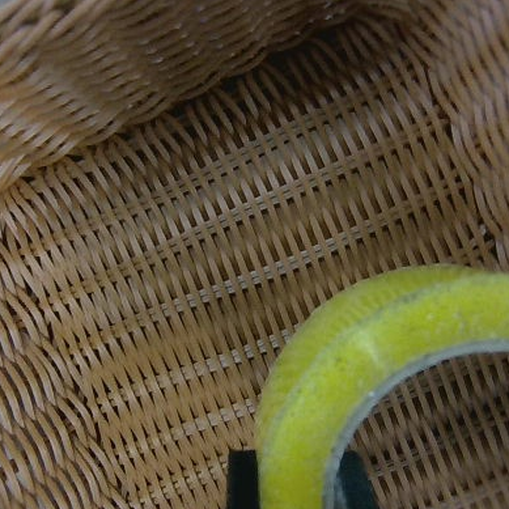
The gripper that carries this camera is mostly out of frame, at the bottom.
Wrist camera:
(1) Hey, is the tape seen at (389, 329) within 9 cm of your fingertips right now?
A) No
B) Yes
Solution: B
